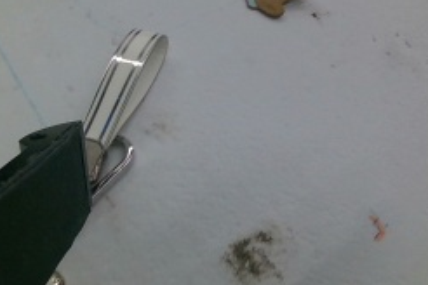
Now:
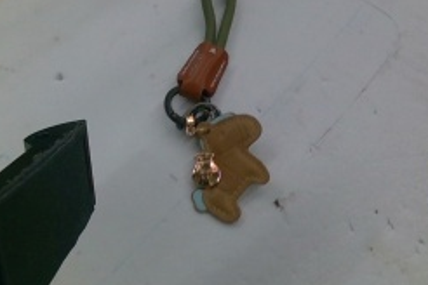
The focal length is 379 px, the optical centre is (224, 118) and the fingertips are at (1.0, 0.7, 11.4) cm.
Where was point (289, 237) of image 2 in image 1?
[321, 34]
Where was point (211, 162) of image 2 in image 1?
out of view
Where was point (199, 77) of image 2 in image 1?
out of view
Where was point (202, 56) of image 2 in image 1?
out of view
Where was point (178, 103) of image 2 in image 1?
out of view
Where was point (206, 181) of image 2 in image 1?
out of view
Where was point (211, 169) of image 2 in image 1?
out of view
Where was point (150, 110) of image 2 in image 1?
out of view
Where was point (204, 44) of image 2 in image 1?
out of view
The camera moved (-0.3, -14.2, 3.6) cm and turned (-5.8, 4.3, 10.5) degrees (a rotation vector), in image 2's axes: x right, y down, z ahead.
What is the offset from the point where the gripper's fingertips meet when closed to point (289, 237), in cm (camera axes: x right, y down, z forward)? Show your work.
Same point in image 1: (321, 34)
Lens distortion: small
With the camera's turn undone = (321, 34) rotated by (5.8, -4.3, -10.5) degrees = (273, -20)
Shift in y = -20 − 237 = -257 px
Pixels from centre = -20 − 118 = -138 px
Depth = (focal length × move down − pixels from centre × move ahead) / shift = (379 × (-14.2) − (-138) × 3.6) / (-257) = (-5381.8 − (-496.8)) / (-257) = -4885 / (-257) = 19.0 cm
Right of the camera = (x − centre x) × depth / focal length = (289 − 224) × 19.0 / 379 = 3.3 cm
Down from the camera = (y − centre y) × depth / focal length = (237 − 118) × 19.0 / 379 = 6.0 cm
Offset = (right, down, depth) − fingertips = (3.3, 6.0, 19.0) − (1.0, 0.7, 11.4) = (2.3, 5.3, 7.6) cm
Between the fingers? no
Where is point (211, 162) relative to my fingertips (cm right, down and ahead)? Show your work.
Same point in image 1: out of view, so can't triangulate
Depth ≈ 20.1 cm
Right of the camera = (x − centre x) × depth / focal length = (211 − 224) × 20.1 / 379 = -0.7 cm
Down from the camera = (y − centre y) × depth / focal length = (162 − 118) × 20.1 / 379 = 2.3 cm
Offset = (right, down, depth) − fingertips = (-0.7, 2.3, 20.1) − (1.0, 0.7, 11.4) = (-1.7, 1.6, 8.7) cm
Between the fingers? no
